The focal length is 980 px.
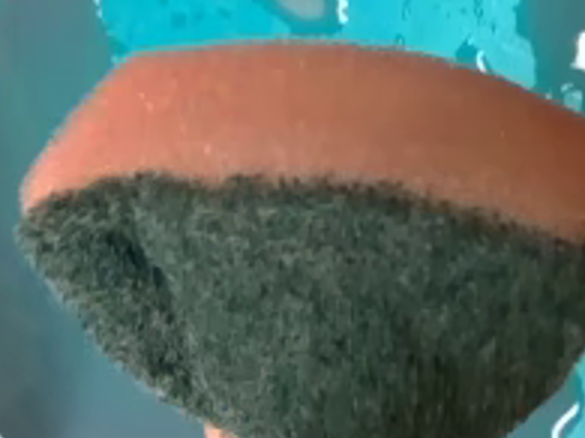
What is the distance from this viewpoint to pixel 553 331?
0.284ft

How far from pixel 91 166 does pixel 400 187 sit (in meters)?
0.029

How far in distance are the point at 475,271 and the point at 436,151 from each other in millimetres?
11

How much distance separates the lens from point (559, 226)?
85 millimetres

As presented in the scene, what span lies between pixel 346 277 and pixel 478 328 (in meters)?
0.013

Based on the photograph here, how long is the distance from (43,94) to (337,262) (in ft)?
0.850

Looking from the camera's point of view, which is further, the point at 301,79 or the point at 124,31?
the point at 124,31

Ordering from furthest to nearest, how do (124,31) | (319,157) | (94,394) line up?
(94,394)
(124,31)
(319,157)

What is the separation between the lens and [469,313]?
0.279 feet

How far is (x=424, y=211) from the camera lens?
0.082m

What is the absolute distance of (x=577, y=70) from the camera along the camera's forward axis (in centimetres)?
23.7

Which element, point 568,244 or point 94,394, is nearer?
point 568,244

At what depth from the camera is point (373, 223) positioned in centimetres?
8.2

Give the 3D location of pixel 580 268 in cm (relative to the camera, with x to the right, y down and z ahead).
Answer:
(2.6, 0.4, 8.6)

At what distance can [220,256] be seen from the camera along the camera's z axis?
0.085 meters

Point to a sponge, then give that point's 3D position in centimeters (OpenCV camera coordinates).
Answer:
[334,265], at (0.4, 0.4, 8.4)

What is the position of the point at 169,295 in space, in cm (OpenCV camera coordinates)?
(-1.1, 0.7, 9.0)

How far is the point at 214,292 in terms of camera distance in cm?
8.6
